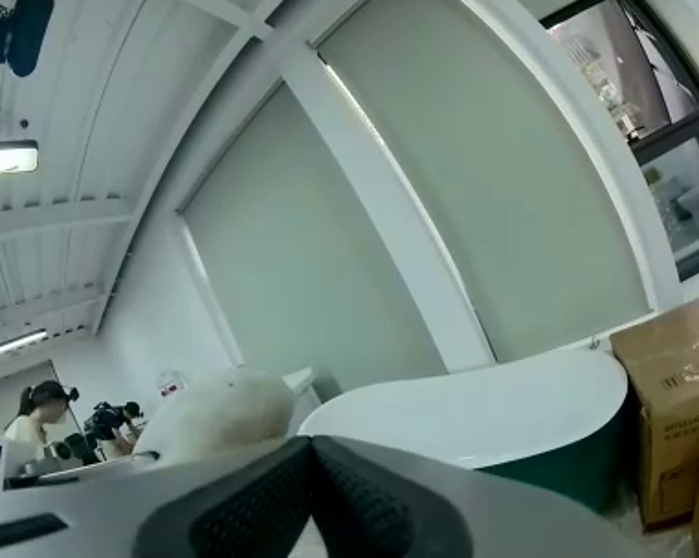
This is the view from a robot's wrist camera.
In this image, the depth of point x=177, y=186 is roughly 1.91 metres.
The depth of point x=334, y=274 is 1.62 metres.
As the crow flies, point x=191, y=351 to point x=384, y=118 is 2.42 metres.
